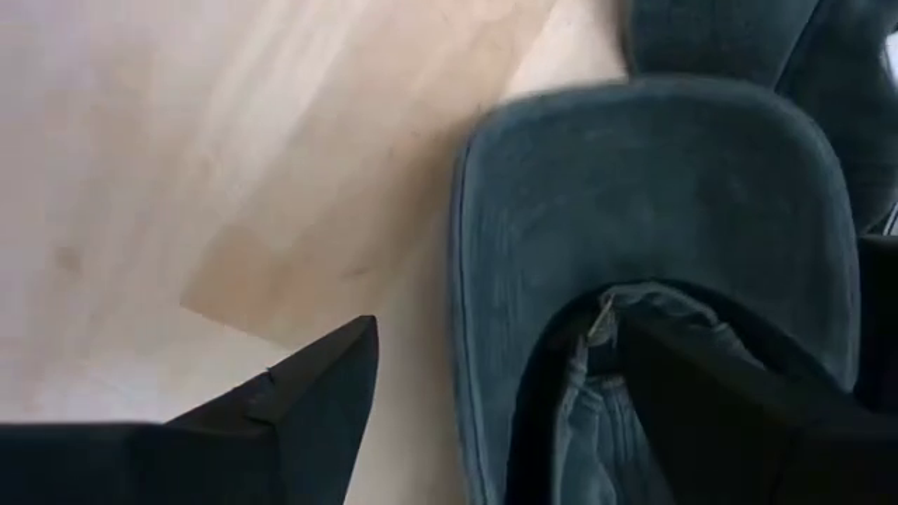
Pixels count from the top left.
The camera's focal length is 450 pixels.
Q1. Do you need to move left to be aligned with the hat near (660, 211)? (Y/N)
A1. N

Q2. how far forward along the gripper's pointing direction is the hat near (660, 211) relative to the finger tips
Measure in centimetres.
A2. 6.5

